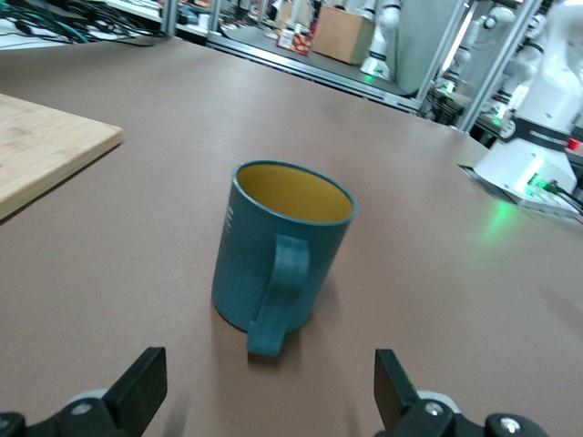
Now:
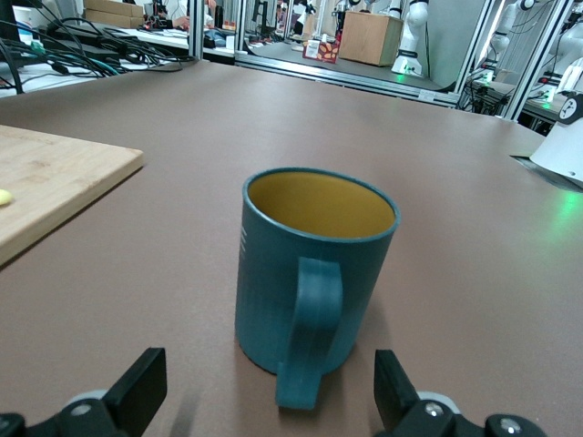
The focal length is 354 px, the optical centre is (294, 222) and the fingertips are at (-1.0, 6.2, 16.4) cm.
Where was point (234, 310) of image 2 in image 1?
[212, 278]
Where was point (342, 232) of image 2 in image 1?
[310, 217]
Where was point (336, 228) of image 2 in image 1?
[306, 213]
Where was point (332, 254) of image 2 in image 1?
[302, 233]
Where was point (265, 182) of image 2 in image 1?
[250, 171]
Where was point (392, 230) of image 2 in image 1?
[349, 219]
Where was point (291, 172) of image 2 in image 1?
[271, 164]
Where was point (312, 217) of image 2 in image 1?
[287, 202]
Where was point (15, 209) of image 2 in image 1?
[3, 174]
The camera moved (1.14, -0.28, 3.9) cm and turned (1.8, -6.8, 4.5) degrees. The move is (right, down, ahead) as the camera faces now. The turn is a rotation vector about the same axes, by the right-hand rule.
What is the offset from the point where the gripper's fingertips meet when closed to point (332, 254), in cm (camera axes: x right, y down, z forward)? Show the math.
In image 1: (302, 233)
Lens distortion: small
With the camera's turn undone = (302, 233) rotated by (-1.8, 6.8, -4.5) degrees = (346, 242)
Shift in x = 346 - 332 = 14 px
Pixels from centre = 346 - 294 = 52 px
Depth = (focal length * move right - pixels from centre * move ahead) / shift = (354 * 1.14 - 52 * 3.9) / 14 = (403.56 - 202.8) / 14 = 200.76 / 14 = 14.3 cm
Right of the camera = (x - centre x) * depth / focal length = (332 - 294) * 14.3 / 354 = 1.5 cm
Down from the camera = (y - centre y) * depth / focal length = (254 - 222) * 14.3 / 354 = 1.3 cm
From the fingertips = (right, down, depth) - fingertips = (1.5, 1.3, 14.3) - (-1.0, 6.2, 16.4) = (2.5, -4.9, -2.1) cm
Between the fingers? no
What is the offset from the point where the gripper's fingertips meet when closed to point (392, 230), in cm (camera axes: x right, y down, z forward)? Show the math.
In image 1: (349, 219)
Lens distortion: small
With the camera's turn undone = (349, 219) rotated by (-1.8, 6.8, -4.5) degrees = (393, 224)
Shift in y = 224 - 230 = -6 px, too small to triangulate
Estimated depth: about 16.1 cm
Right of the camera = (x - centre x) * depth / focal length = (392 - 294) * 16.1 / 354 = 4.5 cm
Down from the camera = (y - centre y) * depth / focal length = (230 - 222) * 16.1 / 354 = 0.4 cm
From the fingertips = (right, down, depth) - fingertips = (4.5, 0.4, 16.1) - (-1.0, 6.2, 16.4) = (5.5, -5.8, -0.3) cm
Between the fingers? no
